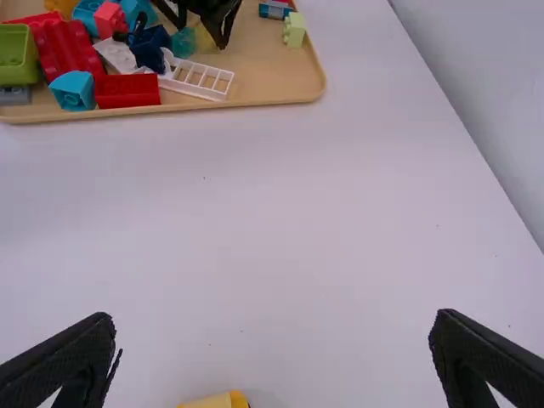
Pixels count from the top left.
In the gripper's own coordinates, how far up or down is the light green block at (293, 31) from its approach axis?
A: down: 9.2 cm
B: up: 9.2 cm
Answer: B
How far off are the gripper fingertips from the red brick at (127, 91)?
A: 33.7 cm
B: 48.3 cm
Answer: A
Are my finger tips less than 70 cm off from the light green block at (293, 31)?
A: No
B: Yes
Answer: B
